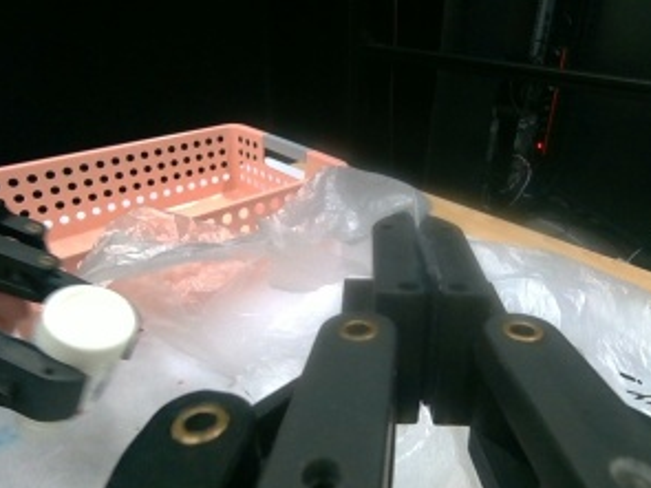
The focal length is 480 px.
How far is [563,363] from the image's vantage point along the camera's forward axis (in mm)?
62

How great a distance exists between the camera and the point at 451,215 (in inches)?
22.14

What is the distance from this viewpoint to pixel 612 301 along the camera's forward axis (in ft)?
1.057

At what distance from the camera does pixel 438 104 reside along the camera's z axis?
4.624 feet

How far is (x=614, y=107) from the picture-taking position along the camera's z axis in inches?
63.38

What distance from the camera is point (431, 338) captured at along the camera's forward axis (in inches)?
3.19

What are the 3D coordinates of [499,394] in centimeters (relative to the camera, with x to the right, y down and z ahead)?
(2.4, 2.1, 6.4)

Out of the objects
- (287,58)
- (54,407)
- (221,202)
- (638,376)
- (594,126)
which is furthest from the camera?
(594,126)

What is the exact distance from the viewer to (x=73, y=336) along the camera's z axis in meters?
0.168

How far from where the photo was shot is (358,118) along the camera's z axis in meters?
1.483

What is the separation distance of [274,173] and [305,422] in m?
0.497

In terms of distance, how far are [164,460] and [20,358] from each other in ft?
0.450

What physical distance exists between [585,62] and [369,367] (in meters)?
2.054

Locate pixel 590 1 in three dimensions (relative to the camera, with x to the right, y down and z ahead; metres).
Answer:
(0.967, -0.889, 1.648)

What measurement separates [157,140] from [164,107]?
2.758 feet

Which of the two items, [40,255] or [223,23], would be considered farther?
[223,23]

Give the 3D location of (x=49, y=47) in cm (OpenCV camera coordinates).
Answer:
(-58.0, -41.6, 106.9)

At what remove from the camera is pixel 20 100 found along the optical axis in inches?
42.12

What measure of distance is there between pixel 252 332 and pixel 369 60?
126.0cm

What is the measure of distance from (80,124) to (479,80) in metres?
1.144

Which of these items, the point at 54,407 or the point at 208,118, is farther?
the point at 208,118

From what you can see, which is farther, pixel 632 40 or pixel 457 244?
pixel 632 40

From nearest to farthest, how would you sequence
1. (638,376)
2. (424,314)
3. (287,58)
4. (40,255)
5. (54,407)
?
(424,314)
(54,407)
(40,255)
(638,376)
(287,58)
